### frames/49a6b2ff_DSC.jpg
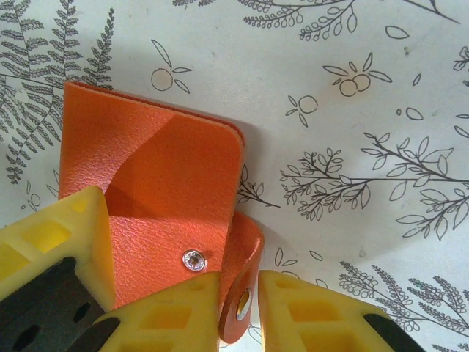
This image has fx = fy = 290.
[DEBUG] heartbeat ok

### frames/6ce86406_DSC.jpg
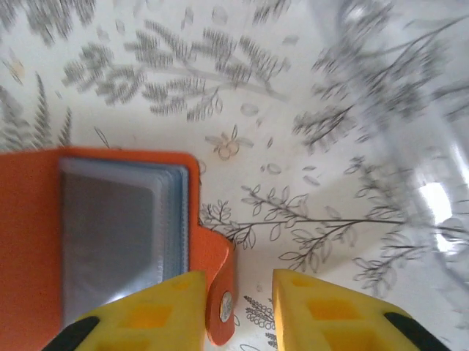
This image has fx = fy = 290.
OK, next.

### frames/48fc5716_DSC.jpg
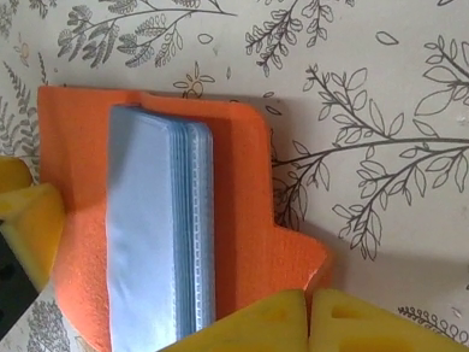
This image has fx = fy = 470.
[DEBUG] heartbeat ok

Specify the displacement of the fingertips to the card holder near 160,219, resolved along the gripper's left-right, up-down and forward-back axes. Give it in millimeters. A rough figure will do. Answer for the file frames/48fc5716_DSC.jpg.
38 millimetres to the left; 0 millimetres up; 32 millimetres forward.
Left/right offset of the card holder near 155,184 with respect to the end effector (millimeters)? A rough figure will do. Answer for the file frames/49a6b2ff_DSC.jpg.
31 millimetres to the left.
